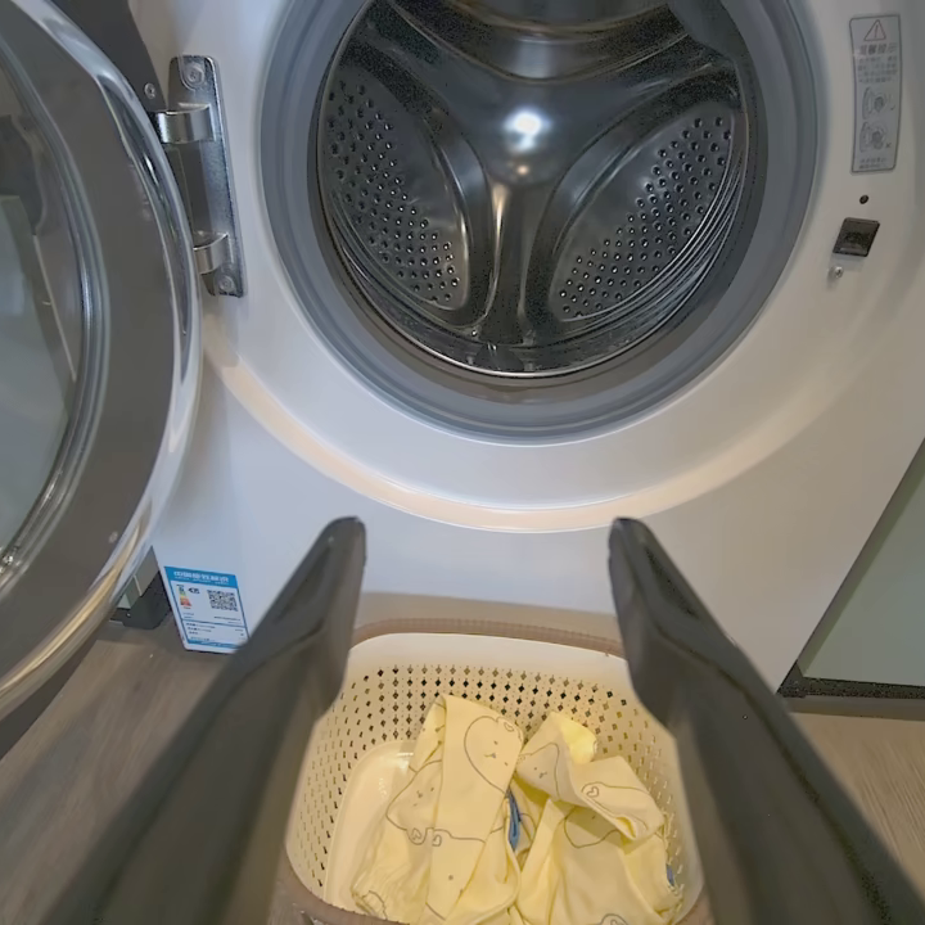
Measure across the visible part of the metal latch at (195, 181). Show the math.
Physical span ≈ 13.8 cm
Endpoints: (178, 57), (211, 292)
Apparent span = √((211 − 178)² + (292 − 57)²) = 237 px
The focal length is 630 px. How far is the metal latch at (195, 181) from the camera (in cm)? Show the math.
Depth = focal length × physical span / apparent span = 630 × 13.8 / 237 = 36.7 cm
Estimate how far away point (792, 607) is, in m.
0.538
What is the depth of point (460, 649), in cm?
53.8
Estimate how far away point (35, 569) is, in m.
0.287
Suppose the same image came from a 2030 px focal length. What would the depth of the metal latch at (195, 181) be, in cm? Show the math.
Depth = focal length × physical span / apparent span = 2030 × 13.8 / 237 = 118.2 cm
